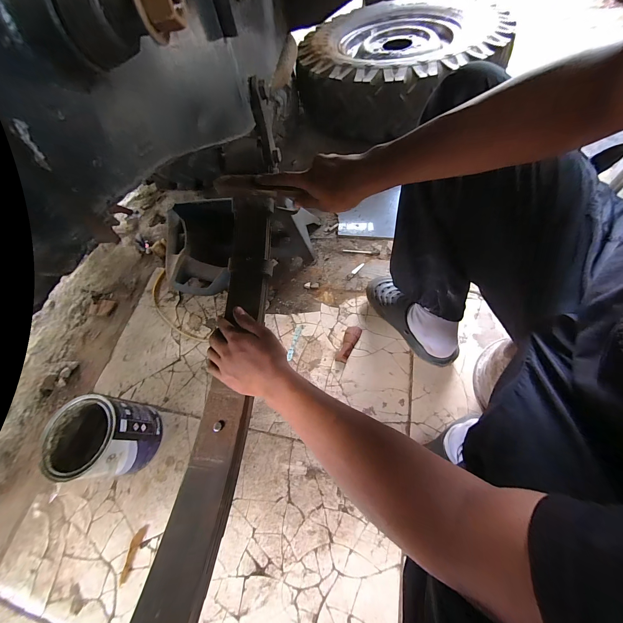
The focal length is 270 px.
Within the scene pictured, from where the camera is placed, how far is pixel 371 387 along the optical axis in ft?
2.004

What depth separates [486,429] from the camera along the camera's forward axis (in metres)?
0.304

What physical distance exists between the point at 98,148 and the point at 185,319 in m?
0.625

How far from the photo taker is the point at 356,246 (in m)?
0.808

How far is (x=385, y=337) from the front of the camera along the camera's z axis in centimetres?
66.1

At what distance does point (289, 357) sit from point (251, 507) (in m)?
0.313

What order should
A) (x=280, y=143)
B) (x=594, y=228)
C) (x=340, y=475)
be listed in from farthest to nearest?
(x=280, y=143) > (x=594, y=228) > (x=340, y=475)

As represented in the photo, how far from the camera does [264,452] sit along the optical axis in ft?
1.911

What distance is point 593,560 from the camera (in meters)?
0.140

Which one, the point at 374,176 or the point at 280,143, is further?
the point at 280,143

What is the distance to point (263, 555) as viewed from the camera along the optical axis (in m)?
0.494

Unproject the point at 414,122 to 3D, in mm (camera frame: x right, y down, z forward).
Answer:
(331, -607, 863)

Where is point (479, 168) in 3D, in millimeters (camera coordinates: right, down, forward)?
(202, -171, 322)

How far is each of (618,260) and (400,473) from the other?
0.338 m

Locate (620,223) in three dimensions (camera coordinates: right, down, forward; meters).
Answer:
(0.409, -0.116, 0.355)

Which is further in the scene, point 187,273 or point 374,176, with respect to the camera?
point 187,273

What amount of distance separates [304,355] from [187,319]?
349mm

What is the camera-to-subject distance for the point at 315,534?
1.647 feet

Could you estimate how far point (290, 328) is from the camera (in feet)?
2.353

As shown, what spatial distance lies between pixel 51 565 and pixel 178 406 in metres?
0.338

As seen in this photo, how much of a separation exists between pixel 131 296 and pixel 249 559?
726mm

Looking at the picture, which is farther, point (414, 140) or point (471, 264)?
point (471, 264)

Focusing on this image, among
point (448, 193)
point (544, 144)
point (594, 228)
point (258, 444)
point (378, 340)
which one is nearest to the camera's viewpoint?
point (544, 144)
